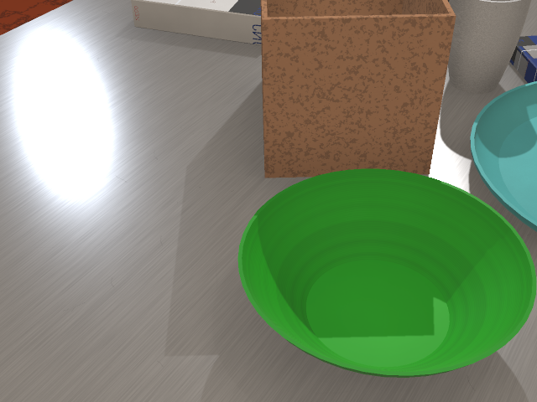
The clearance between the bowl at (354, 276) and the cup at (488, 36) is 0.149 m.
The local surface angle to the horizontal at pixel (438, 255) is 47 deg.
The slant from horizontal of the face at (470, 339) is 48 deg.
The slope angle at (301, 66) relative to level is 90 deg.
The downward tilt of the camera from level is 39 deg.
